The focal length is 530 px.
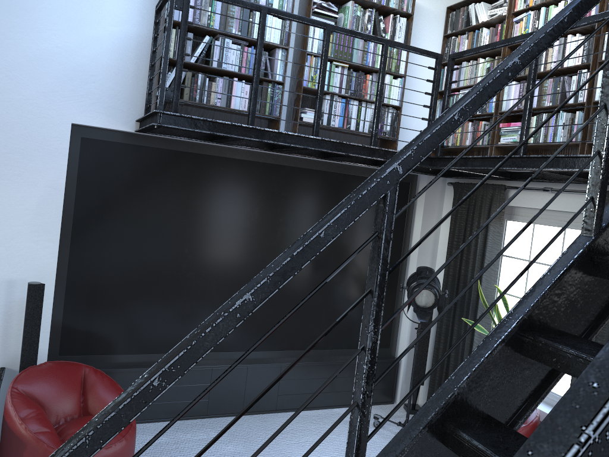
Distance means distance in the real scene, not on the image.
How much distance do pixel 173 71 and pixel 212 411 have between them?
2.96 metres

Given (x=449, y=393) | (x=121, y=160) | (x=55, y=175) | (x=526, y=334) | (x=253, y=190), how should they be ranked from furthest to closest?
(x=253, y=190) → (x=121, y=160) → (x=55, y=175) → (x=526, y=334) → (x=449, y=393)

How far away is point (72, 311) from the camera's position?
424cm

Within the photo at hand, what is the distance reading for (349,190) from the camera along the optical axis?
17.1 ft

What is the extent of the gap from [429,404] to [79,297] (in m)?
3.84

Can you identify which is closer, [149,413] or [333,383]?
[149,413]

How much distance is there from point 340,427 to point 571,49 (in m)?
3.74

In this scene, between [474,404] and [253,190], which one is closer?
[474,404]

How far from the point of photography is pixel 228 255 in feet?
15.6

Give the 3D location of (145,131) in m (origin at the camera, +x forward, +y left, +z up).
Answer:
(4.06, 1.23, 0.58)

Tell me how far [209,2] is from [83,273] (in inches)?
93.7

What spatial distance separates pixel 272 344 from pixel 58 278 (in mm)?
1979

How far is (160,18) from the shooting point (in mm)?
3761

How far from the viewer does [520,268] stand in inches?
188

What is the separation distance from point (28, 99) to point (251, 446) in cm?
320

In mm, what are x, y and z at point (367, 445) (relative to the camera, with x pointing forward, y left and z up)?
(4558, -548, -2058)

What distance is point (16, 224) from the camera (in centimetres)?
393

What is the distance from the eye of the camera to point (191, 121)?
3490 mm

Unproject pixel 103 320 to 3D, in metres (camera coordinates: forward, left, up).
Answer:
(4.35, 1.66, -0.93)

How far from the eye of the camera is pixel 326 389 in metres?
5.21

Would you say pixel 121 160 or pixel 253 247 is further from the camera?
pixel 253 247

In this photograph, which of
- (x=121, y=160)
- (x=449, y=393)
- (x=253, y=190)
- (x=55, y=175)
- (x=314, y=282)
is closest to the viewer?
(x=449, y=393)

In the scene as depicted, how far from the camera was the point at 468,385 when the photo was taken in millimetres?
1057
